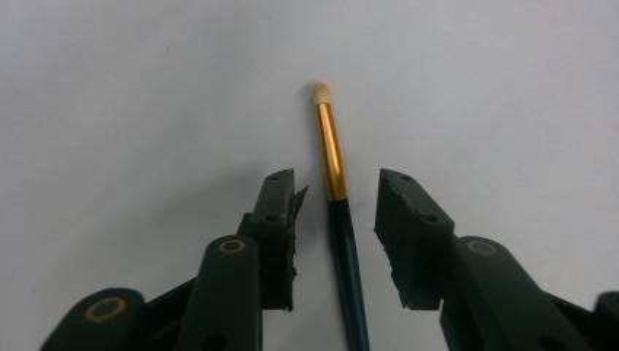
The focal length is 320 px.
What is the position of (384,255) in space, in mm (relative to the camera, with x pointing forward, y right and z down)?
(124, 30, 32)

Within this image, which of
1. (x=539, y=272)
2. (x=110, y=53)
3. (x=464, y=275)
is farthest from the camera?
(x=539, y=272)

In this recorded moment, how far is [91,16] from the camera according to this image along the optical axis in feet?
0.359

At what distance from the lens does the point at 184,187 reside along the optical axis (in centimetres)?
11.5

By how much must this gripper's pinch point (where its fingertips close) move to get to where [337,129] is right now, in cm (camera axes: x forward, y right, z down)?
(0.8, 0.1, -2.4)

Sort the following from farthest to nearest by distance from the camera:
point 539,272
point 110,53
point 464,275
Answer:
point 539,272
point 110,53
point 464,275

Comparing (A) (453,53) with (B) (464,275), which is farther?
(A) (453,53)

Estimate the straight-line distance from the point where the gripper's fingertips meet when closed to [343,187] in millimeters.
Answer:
6

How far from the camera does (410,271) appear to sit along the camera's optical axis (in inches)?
2.89

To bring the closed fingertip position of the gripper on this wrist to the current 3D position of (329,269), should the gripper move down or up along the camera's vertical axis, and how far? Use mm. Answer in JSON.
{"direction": "down", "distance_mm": 30}

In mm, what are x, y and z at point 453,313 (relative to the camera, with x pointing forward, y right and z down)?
(65, 30, 29)

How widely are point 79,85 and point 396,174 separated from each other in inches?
4.40

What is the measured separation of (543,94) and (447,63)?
44 mm

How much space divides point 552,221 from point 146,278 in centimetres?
16.3

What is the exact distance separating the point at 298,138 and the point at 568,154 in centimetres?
11.4

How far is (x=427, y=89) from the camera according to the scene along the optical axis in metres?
0.124

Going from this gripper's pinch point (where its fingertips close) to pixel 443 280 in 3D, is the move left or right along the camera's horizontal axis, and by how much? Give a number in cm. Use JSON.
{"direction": "right", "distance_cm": 2.0}

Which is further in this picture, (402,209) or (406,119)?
(406,119)

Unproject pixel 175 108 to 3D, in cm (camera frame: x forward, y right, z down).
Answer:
(11.4, -4.8, -2.4)

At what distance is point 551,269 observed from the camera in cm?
13.2

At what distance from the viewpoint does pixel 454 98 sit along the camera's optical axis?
125 mm

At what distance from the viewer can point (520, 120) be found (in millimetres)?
128

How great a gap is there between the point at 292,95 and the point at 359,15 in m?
0.040

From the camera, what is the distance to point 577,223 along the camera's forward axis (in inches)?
5.24

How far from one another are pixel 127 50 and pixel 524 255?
174 millimetres

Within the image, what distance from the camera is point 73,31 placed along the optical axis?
0.109 m

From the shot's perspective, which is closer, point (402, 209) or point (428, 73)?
point (402, 209)
